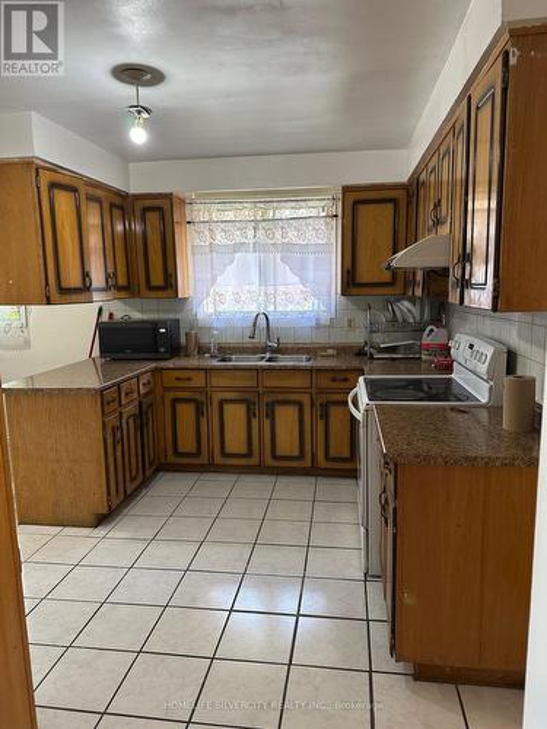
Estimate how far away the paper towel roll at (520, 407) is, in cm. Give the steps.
Edge pixels: (518, 374), (518, 433)
Actual size ≈ 20.9 cm
Size in the image = 433 − 374 = 59 px
Focal length ≈ 480 px
Distance = focal length × actual size ÷ size in the image = 480 × 20.9 ÷ 59 = 170.0 cm
